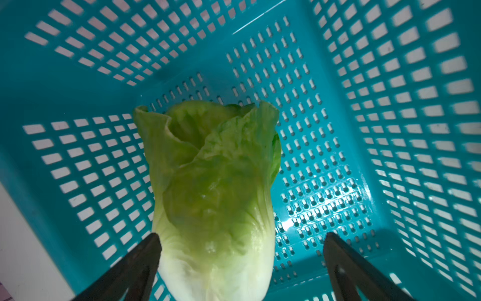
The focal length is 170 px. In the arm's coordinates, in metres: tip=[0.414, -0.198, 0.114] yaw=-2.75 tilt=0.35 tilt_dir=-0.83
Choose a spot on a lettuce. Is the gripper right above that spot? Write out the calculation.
Lettuce: pixel (213, 187)
Spot straight below the gripper: (243, 226)
Offset right in the picture ≈ -0.017 m
Offset up in the picture ≈ 0.027 m
Picture right, in the arm's axes = (cos(yaw), sin(yaw)) = (cos(-2.75), sin(-2.75)) = (-0.924, -0.382)
Picture up, in the arm's axes = (-sin(yaw), cos(yaw)) = (0.382, -0.924)
Move = offset right × picture right + offset up × picture up = -0.017 × (-0.924, -0.382) + 0.027 × (0.382, -0.924) = (0.026, -0.018) m
Target = tip + move = (0.414, -0.198) + (0.026, -0.018) = (0.440, -0.216) m
Length of the move = √(0.026² + (-0.018)²) = 0.032 m
Lined up (within 0.02 m)? 0.032 ≥ 0.02, so no
